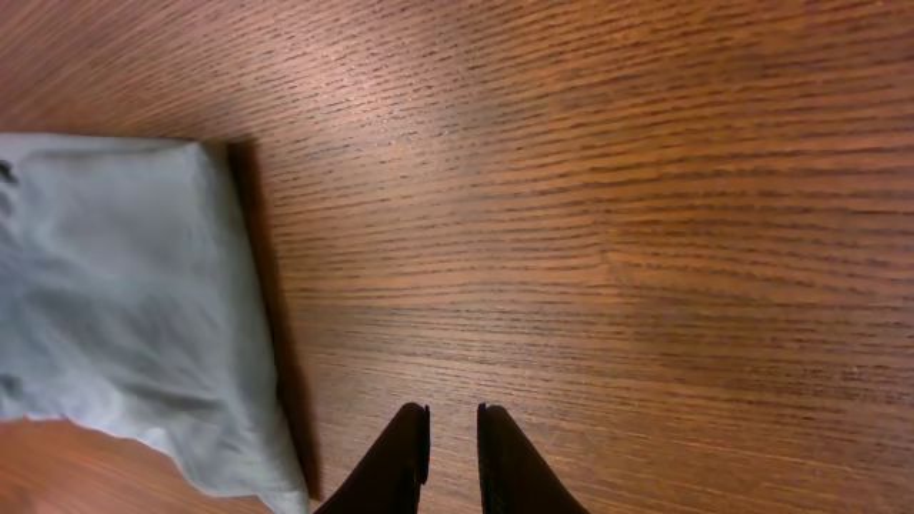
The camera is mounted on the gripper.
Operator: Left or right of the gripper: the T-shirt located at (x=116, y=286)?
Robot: For the T-shirt located at (x=116, y=286), it's left.
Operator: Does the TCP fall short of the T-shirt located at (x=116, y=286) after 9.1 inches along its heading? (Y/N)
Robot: N
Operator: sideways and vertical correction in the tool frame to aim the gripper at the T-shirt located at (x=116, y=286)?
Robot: You'd move 6.7 inches left and 1.5 inches down.
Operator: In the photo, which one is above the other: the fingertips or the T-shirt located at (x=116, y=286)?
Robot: In the photo, the T-shirt located at (x=116, y=286) is above the fingertips.
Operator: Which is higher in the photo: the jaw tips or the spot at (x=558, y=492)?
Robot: The jaw tips are higher in the photo.
